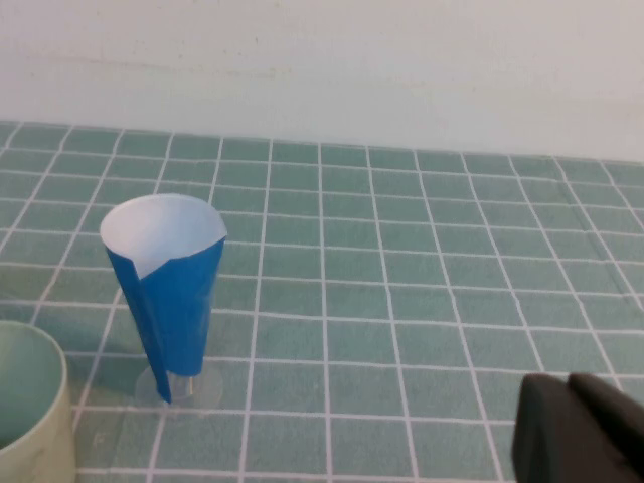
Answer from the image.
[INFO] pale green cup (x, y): (30, 404)
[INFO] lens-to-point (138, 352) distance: 38.3 cm
